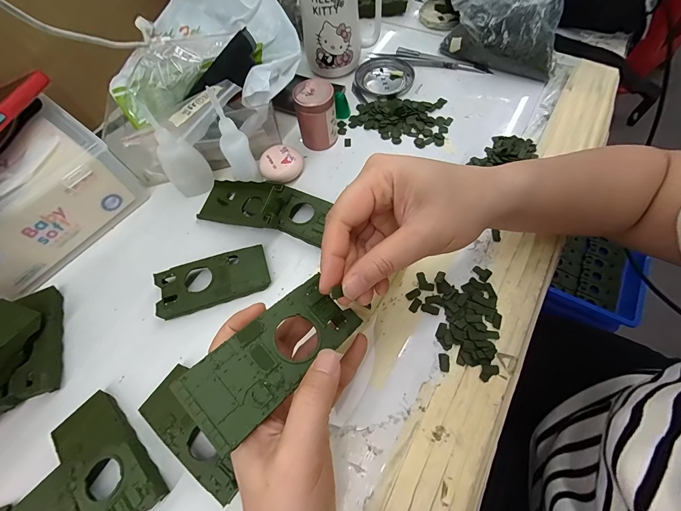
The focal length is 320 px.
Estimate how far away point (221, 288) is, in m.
0.299
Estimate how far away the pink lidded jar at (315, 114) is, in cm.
36.7
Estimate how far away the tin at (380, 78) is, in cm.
44.0
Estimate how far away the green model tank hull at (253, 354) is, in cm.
18.3
